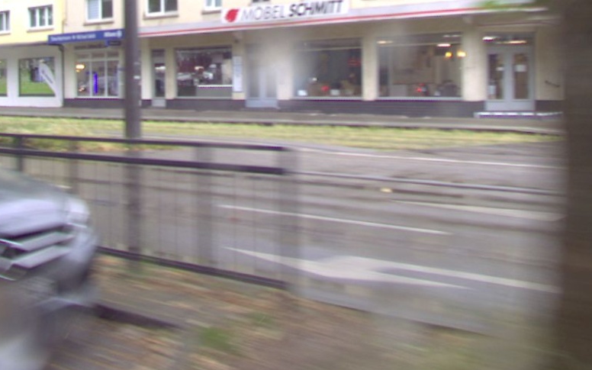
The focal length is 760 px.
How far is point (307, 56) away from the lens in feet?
102

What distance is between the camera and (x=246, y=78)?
31.4 metres

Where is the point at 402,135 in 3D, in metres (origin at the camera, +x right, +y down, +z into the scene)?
(2.96, -1.40, 21.80)

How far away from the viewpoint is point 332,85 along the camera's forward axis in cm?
3276

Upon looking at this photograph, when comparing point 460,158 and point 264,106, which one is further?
point 264,106

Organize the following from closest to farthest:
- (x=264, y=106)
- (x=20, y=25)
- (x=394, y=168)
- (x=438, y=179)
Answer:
1. (x=438, y=179)
2. (x=394, y=168)
3. (x=264, y=106)
4. (x=20, y=25)

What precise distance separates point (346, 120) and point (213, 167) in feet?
50.7

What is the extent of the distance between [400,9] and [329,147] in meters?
9.71

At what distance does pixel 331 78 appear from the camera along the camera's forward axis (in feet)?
108

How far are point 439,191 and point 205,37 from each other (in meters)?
22.0

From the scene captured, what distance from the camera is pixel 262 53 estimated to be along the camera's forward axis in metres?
32.6

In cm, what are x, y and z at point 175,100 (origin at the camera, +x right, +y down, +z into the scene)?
(-544, -372, 3395)

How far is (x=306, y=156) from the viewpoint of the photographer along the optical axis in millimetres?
15346

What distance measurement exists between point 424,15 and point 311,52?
7233mm

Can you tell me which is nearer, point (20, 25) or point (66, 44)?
point (66, 44)

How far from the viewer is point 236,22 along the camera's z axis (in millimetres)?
29911

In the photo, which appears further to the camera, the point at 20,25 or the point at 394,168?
the point at 20,25

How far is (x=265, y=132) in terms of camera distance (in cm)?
2416

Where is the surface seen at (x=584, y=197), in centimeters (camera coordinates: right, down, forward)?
(349, 12, 976)

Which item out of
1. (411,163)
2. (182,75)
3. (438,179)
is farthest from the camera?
(182,75)

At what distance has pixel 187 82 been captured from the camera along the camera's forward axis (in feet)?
121

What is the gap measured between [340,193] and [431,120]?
16.8m

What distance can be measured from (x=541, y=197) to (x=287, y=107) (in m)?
20.7
